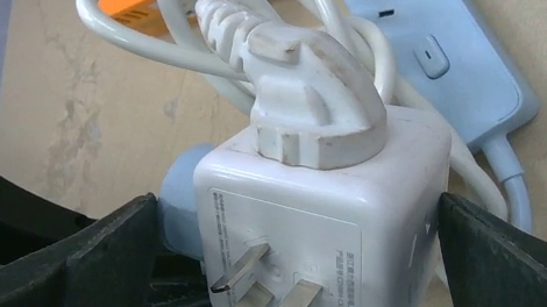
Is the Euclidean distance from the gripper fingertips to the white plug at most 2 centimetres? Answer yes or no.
no
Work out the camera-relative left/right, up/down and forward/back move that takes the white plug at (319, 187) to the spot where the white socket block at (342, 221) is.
0.5 centimetres to the right; 0.7 centimetres down; 0.1 centimetres back
